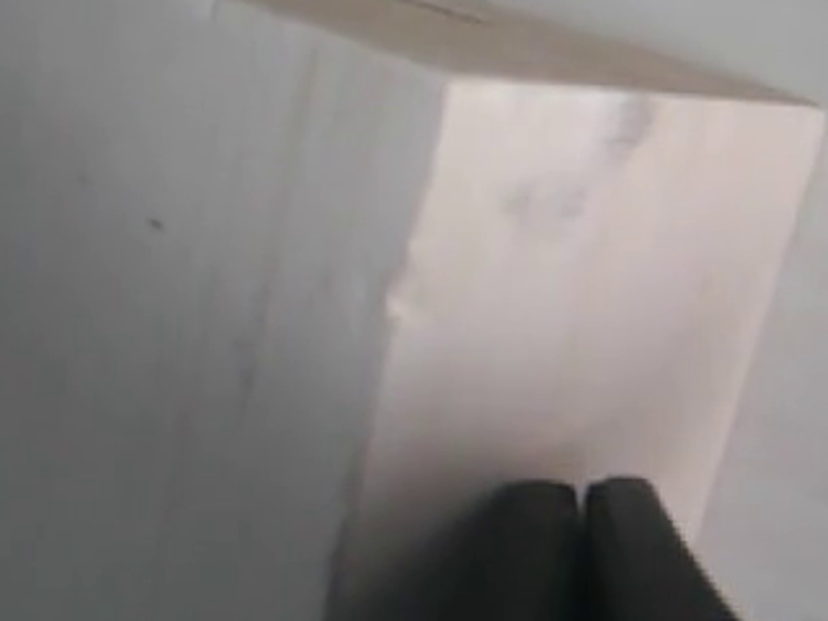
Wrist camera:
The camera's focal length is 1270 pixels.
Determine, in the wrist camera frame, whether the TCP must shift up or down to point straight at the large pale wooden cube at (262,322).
Up

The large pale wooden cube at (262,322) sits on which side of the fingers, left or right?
Left

